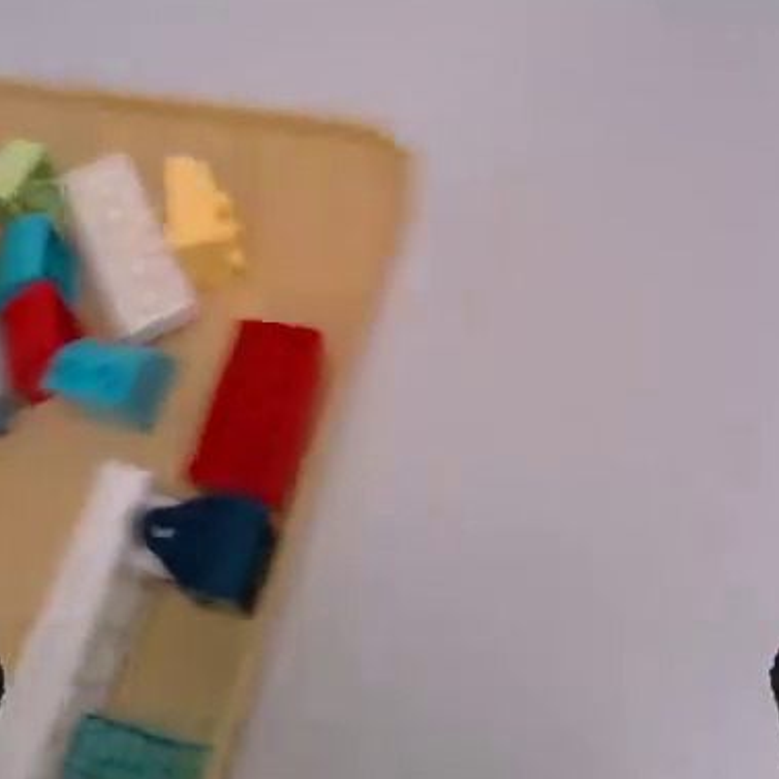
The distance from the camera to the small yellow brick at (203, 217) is 31.3 centimetres.
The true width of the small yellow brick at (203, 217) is 2.8 centimetres.
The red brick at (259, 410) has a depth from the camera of 27.8 centimetres.
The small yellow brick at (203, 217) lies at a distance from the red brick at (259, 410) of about 8.5 centimetres.
